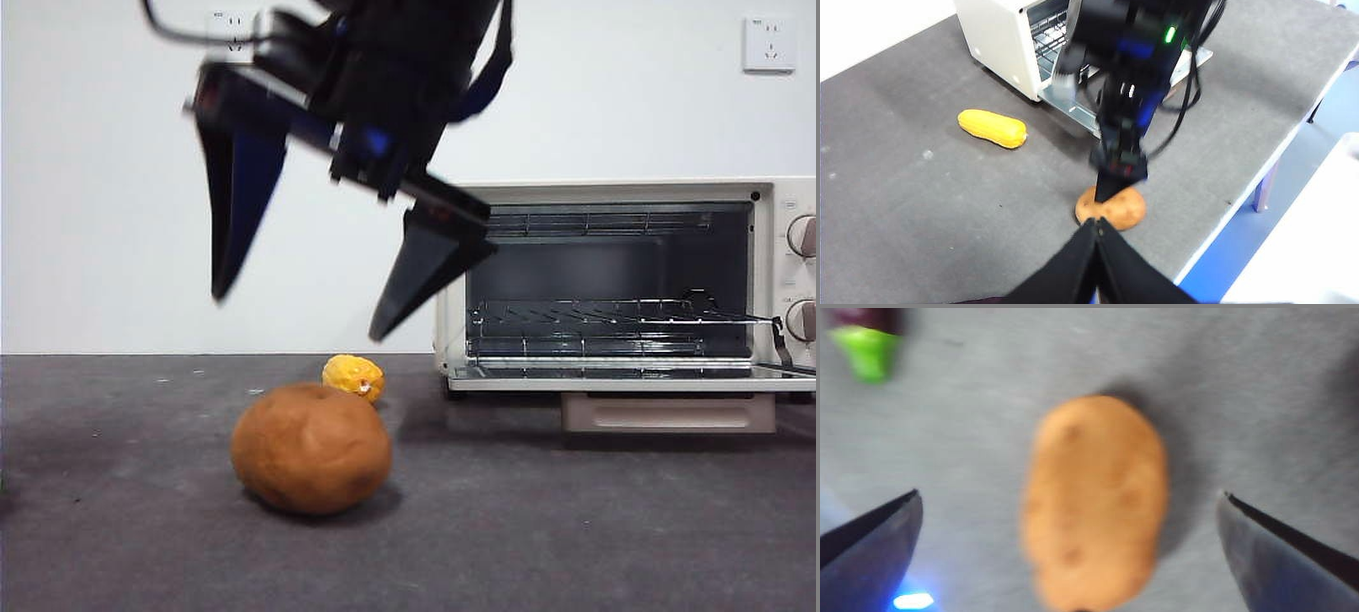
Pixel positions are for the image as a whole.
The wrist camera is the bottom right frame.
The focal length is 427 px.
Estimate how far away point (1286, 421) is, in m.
0.203
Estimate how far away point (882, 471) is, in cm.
25.0
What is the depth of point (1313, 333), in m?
0.200
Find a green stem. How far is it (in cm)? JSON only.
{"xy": [868, 352], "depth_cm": 23.4}
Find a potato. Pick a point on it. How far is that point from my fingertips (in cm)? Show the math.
Where the fingertips would meet: pixel (1080, 521), depth: about 12.3 cm
Potato: pixel (1095, 500), depth: about 16.8 cm
Ahead = object depth - fingertip depth = 16.8 - 12.3 = 4.5 cm
Right of the fingertips: about 0.6 cm
Down from the fingertips: about 0.3 cm
Distance = sqrt(ahead^2 + right^2 + down^2) = sqrt(4.5^2 + 0.6^2 + 0.3^2) = 4.5 cm
